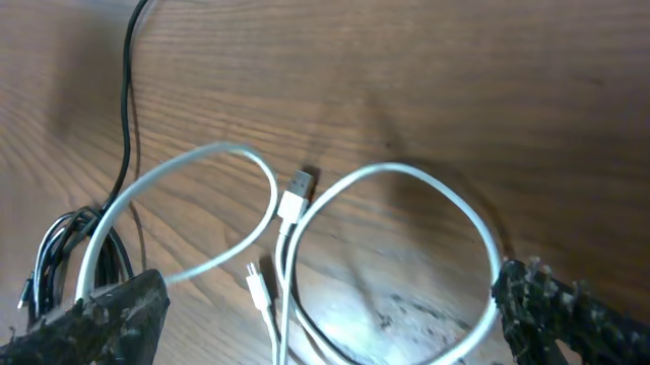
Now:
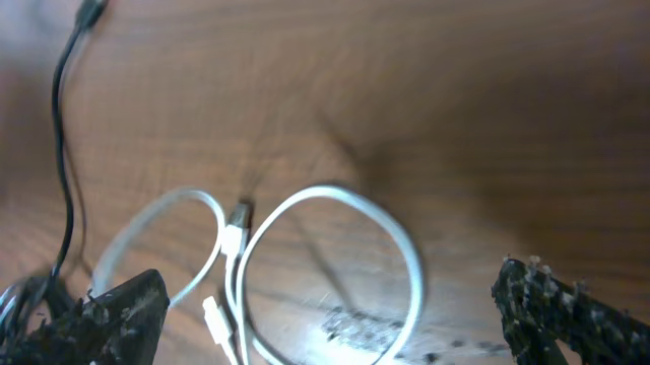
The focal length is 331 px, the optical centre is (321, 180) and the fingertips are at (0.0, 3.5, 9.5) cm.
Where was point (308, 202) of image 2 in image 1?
[375, 178]
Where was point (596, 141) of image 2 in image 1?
out of view
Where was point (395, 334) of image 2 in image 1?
[458, 335]
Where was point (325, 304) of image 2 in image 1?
[382, 290]
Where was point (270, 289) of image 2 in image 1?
[322, 263]
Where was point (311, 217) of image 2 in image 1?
[378, 194]
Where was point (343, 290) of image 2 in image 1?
[405, 278]
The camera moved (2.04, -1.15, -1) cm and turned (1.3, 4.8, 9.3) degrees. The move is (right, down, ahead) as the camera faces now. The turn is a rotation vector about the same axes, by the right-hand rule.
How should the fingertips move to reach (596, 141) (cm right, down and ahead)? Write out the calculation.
Match in image 1: out of view, so can't triangulate
Depth by eye ~ 11.4 cm
Right of the camera = (x - centre x) * depth / focal length = (596 - 321) * 11.4 / 331 = 9.5 cm
Down from the camera = (y - centre y) * depth / focal length = (141 - 180) * 11.4 / 331 = -1.3 cm
Offset = (right, down, depth) - fingertips = (9.5, -1.3, 11.4) - (0.0, 3.5, 9.5) = (9.5, -4.8, 1.9) cm
Between the fingers? no
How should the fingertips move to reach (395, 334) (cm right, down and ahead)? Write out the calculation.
Match in image 1: (458, 335)
Lens distortion: small
Without the rotation = (458, 335) rotated by (-1.3, -4.8, -9.3) degrees = (451, 317)
Parallax in x = 451 - 395 = 56 px
Pixels from centre = 451 - 321 = 130 px
Depth = (focal length * move right - pixels from centre * move ahead) / parallax = (331 * 2.04 - 130 * (-1)) / 56 = (675.24 - (-130)) / 56 = 805.24 / 56 = 14.4 cm
Right of the camera = (x - centre x) * depth / focal length = (395 - 321) * 14.4 / 331 = 3.2 cm
Down from the camera = (y - centre y) * depth / focal length = (334 - 180) * 14.4 / 331 = 6.7 cm
Offset = (right, down, depth) - fingertips = (3.2, 6.7, 14.4) - (0.0, 3.5, 9.5) = (3.2, 3.2, 4.9) cm
Between the fingers? no
